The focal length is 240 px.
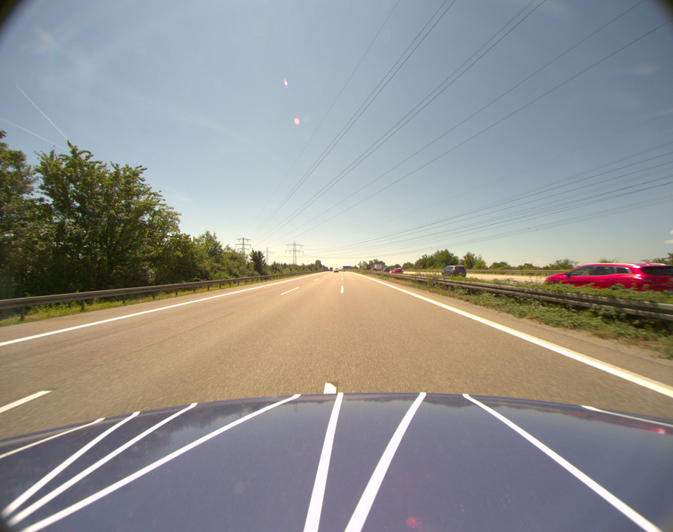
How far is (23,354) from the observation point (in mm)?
5363

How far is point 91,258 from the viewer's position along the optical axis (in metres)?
15.6

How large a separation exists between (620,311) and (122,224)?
86.6ft

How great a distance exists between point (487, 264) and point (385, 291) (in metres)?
43.1

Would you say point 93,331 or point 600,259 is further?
point 600,259

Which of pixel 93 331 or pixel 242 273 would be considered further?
pixel 242 273

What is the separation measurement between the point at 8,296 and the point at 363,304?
15.8m

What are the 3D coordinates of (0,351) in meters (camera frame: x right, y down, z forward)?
(-7.98, 2.03, 5.90)

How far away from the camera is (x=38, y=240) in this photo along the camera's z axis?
12.8 meters

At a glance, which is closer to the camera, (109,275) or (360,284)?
(109,275)

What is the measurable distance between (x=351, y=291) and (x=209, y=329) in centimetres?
1050

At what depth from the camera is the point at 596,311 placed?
5.70 meters

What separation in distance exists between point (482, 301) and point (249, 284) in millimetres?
25394

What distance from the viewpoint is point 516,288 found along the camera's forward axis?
8500 mm

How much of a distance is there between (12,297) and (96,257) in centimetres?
468

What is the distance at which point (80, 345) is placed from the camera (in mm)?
5931

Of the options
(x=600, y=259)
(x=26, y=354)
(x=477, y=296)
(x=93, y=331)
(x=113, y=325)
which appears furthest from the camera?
(x=600, y=259)

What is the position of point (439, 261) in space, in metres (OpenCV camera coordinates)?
(33.18, -1.52, 78.14)

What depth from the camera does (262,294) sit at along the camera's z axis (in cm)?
1631

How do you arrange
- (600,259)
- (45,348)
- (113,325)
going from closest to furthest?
(45,348) → (113,325) → (600,259)

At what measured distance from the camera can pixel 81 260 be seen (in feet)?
49.0

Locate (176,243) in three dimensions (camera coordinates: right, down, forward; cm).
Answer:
(-1474, -203, 2282)

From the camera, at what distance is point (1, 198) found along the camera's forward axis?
11783mm
